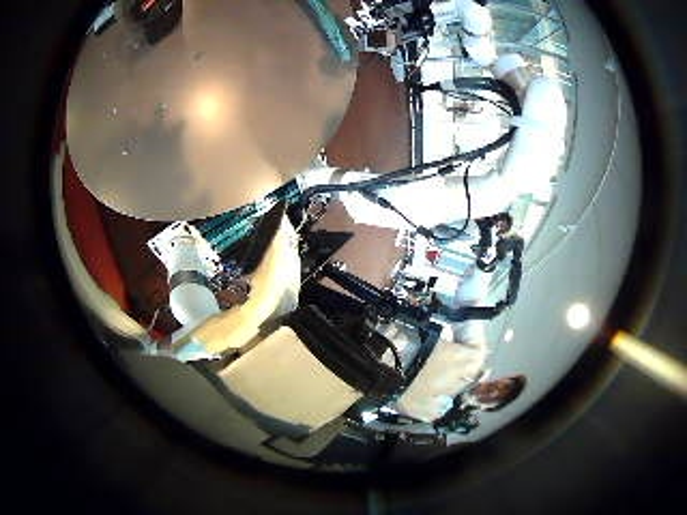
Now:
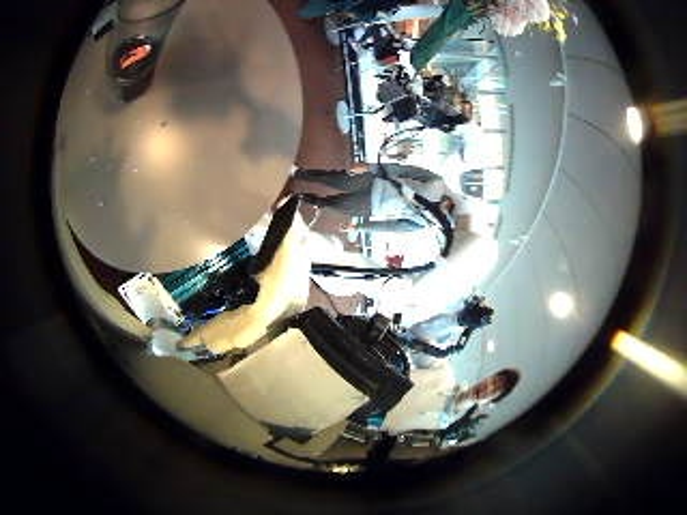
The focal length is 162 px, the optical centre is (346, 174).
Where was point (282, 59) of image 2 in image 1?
out of view
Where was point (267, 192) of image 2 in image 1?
[321, 129]
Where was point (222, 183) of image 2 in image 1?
[269, 116]
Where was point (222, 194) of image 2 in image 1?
[269, 128]
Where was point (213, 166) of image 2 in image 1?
[259, 97]
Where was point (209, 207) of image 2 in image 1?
[254, 142]
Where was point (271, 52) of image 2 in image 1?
out of view
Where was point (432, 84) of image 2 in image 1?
moved
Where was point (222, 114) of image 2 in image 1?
[266, 43]
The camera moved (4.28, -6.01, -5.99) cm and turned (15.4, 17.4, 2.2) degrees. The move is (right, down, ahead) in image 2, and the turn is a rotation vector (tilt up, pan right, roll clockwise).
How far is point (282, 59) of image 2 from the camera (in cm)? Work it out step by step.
Same point in image 1: out of view, so can't triangulate
Depth ≈ 51.5 cm
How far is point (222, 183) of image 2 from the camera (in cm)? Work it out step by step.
Same point in image 1: (269, 116)
Lens distortion: too large to triangulate
Depth ≈ 35.0 cm
